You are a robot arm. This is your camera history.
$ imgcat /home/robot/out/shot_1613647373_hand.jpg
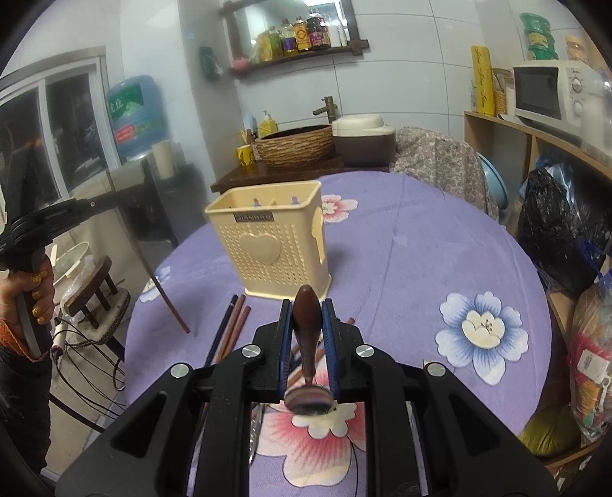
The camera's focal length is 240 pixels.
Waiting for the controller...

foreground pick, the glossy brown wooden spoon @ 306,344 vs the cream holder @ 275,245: the glossy brown wooden spoon
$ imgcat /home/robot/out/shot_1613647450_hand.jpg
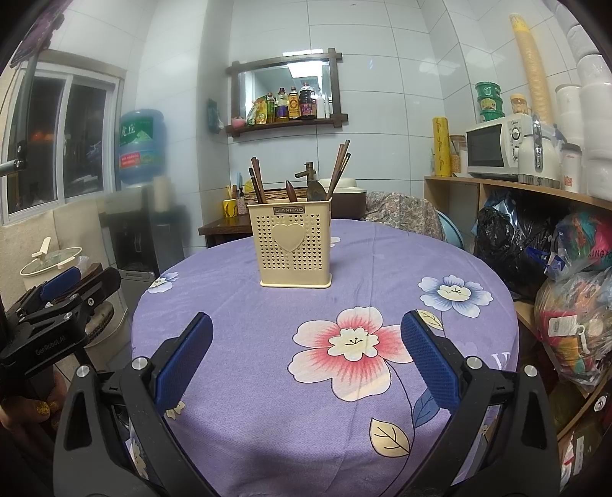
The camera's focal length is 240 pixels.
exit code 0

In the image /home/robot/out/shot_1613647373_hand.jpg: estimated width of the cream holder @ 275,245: 13.6 centimetres
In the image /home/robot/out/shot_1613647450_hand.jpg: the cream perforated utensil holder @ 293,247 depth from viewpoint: 40.0 centimetres
